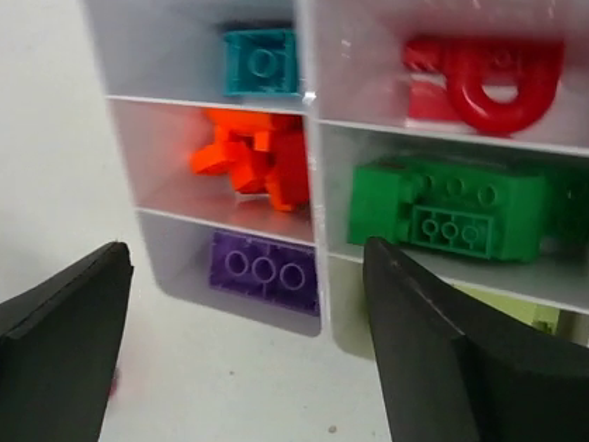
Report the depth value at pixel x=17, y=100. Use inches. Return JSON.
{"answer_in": 16.1}
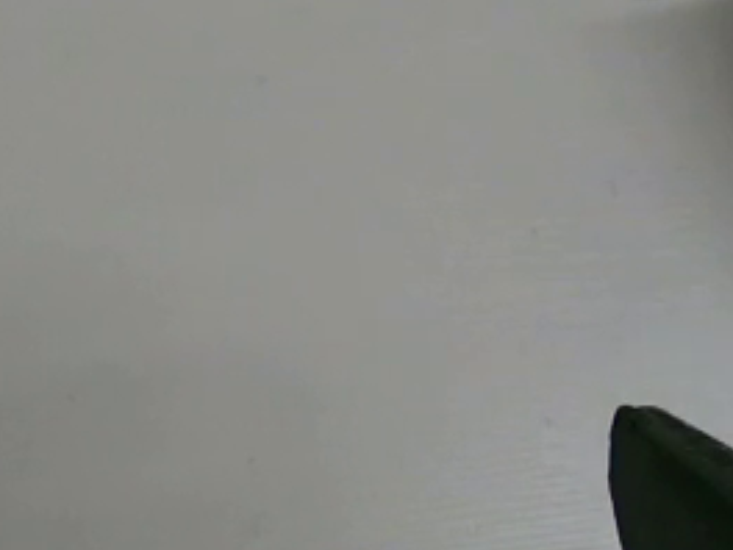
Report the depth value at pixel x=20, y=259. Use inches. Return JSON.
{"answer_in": 14.6}
